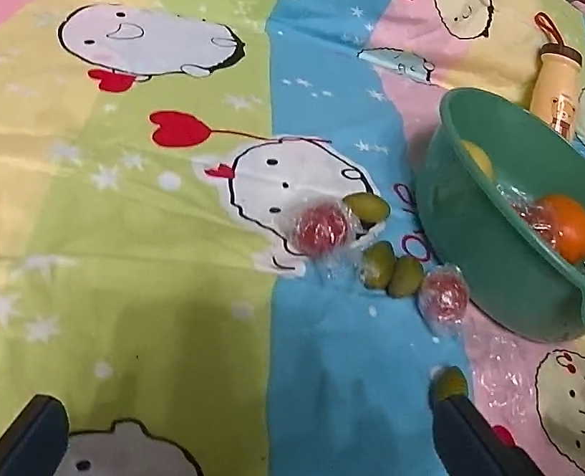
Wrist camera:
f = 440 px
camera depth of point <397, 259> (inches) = 9.8
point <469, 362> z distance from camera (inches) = 9.1
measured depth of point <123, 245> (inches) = 7.9
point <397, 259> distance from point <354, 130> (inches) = 5.5
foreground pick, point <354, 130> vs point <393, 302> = point <393, 302>
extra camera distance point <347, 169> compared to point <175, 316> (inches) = 4.7
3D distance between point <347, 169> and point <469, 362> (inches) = 6.0
